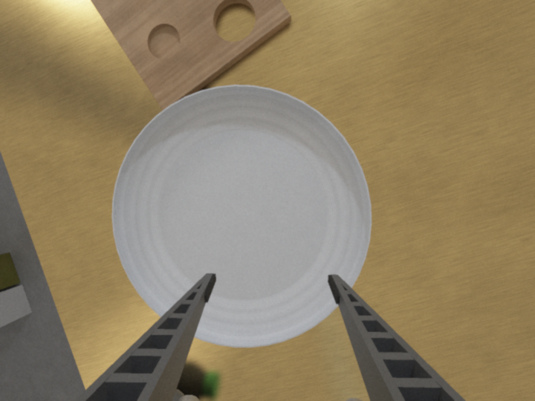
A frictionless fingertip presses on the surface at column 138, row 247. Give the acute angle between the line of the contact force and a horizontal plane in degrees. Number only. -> 62
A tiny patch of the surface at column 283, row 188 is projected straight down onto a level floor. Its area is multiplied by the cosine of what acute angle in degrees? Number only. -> 0
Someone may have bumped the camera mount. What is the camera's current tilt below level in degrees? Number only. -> 83
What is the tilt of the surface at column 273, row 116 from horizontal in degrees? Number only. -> 20
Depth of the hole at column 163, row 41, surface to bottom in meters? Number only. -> 0.006
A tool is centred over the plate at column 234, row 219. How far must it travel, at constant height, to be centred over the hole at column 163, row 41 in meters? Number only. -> 0.210
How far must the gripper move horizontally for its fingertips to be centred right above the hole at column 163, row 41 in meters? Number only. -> 0.245
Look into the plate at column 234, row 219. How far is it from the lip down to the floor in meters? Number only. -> 0.026
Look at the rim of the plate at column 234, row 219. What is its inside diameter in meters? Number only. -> 0.269
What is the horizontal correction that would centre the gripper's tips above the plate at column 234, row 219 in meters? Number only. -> 0.052
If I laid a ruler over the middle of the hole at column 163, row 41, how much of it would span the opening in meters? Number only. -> 0.038
